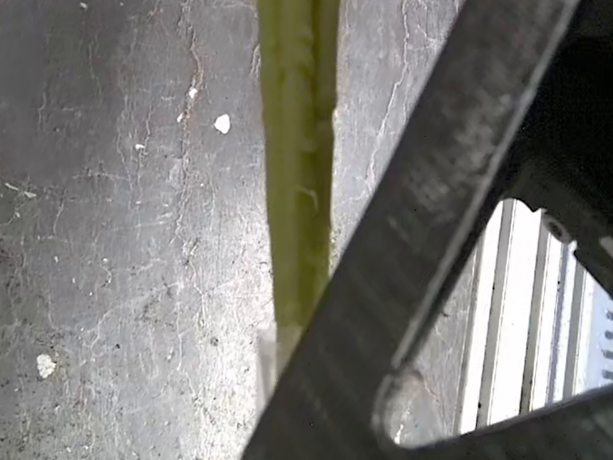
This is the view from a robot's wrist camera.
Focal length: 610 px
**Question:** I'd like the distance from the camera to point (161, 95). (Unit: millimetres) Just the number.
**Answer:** 245

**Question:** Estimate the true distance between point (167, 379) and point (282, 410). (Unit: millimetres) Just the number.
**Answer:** 188

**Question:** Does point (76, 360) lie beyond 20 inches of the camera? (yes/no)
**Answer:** no

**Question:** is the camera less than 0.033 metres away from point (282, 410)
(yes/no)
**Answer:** no

